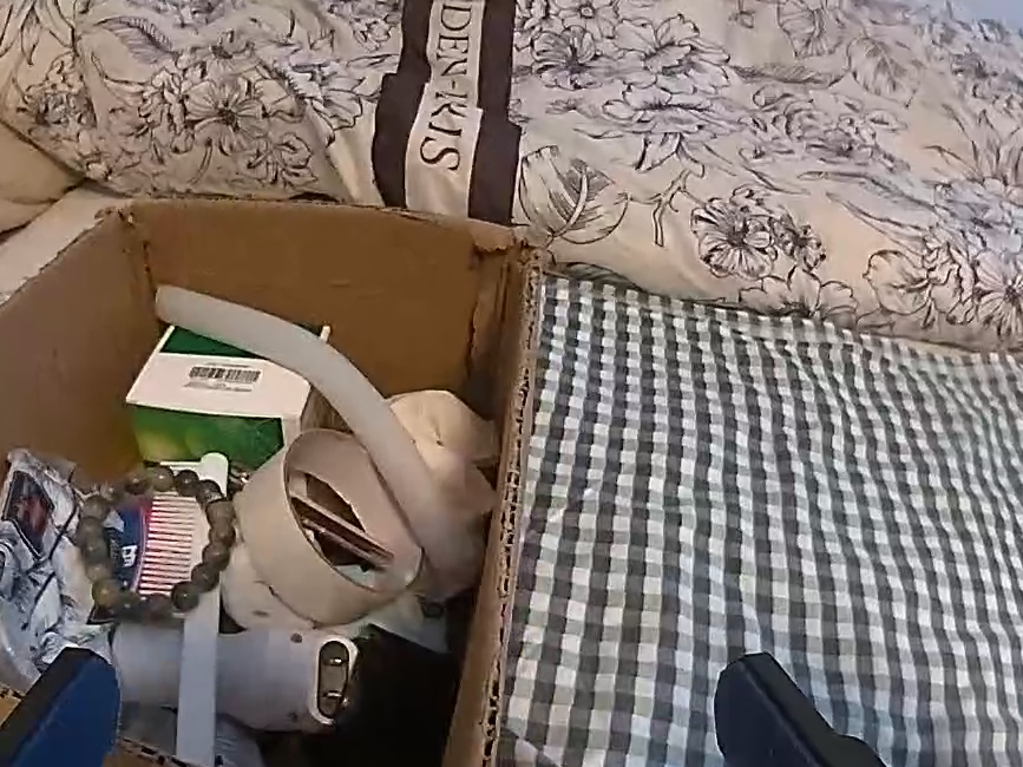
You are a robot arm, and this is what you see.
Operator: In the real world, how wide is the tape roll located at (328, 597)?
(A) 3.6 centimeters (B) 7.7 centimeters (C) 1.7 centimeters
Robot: B
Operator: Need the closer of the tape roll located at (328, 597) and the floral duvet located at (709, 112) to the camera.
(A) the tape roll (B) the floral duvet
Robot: A
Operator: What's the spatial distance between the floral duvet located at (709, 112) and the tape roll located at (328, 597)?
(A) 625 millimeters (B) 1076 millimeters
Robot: A
